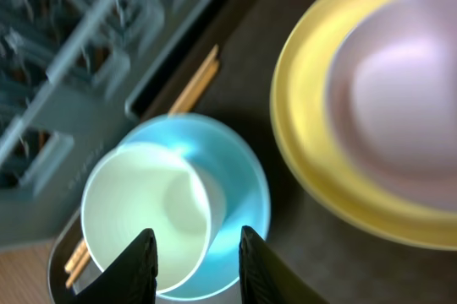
<question>Suppose the image is mirrored across its vertical midline. Is the cup located at (148, 191) then left or right of centre?</question>
<answer>Right</answer>
<question>In an unaltered print of this photo, which half, left or right, should you tell a friend to check for the cup located at (148, 191)?</question>
<answer>Left</answer>
